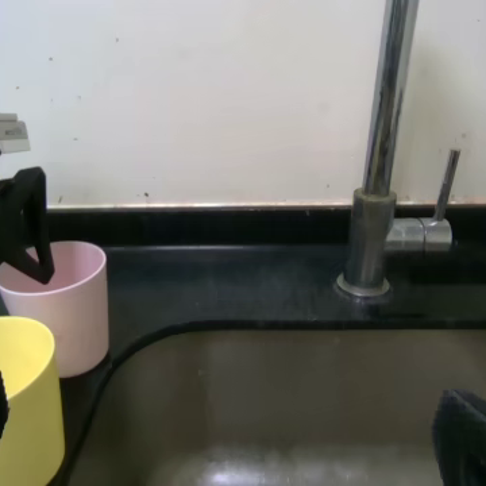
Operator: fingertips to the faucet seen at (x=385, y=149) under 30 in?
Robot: yes
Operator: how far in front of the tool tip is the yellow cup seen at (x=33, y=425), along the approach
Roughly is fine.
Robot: Around 8 cm to go.
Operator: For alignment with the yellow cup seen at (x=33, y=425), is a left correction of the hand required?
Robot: yes
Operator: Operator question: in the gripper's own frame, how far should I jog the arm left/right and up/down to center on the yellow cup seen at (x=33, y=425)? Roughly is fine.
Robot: It's 10 cm left and 11 cm down.
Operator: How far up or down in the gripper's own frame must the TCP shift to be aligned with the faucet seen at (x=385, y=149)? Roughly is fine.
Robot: It's 3 cm down.
